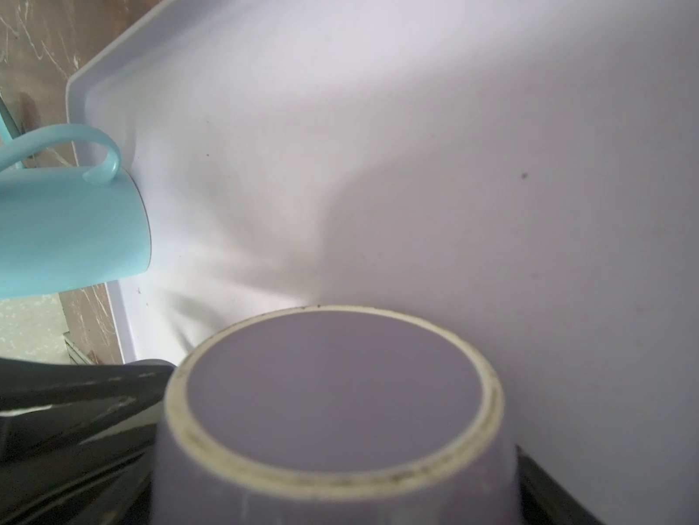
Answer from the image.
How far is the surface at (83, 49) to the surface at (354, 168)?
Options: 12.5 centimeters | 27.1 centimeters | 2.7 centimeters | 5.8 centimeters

27.1 centimeters

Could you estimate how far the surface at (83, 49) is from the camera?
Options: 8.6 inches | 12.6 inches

8.6 inches

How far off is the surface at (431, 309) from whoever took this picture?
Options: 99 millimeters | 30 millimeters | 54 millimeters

99 millimeters

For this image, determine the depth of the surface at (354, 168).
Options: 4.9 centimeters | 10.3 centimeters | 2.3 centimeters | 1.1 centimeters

10.3 centimeters

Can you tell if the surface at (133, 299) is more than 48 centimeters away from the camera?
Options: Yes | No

No

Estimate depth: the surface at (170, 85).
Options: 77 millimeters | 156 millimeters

156 millimeters

